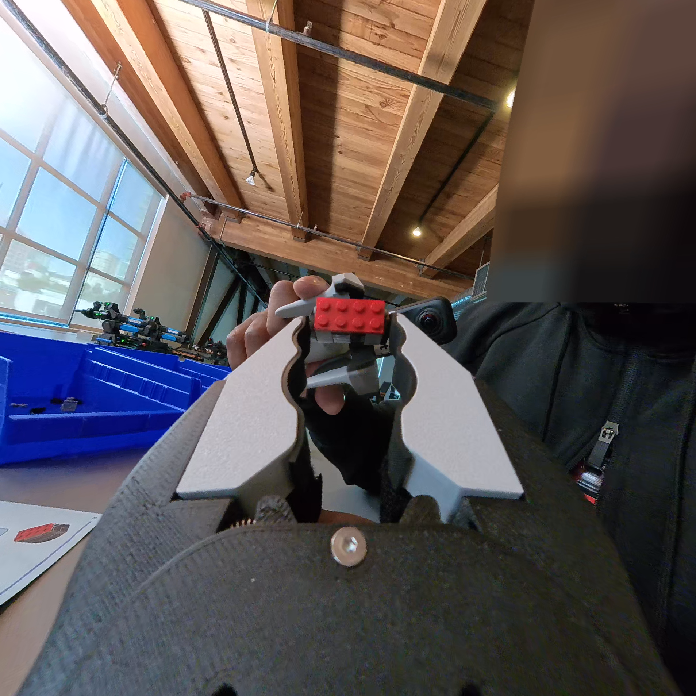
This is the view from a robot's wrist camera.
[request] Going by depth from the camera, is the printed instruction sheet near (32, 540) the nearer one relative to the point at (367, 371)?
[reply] no
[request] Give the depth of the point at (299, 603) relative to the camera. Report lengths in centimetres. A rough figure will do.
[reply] Around 4 cm.
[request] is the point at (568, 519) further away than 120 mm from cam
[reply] no
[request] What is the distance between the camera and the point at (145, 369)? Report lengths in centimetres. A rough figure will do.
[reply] It's roughly 50 cm from the lens.
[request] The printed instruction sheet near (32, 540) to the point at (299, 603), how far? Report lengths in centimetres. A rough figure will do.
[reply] My estimate is 29 cm.
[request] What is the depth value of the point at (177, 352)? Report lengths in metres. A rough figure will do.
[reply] Depth: 3.49 m.
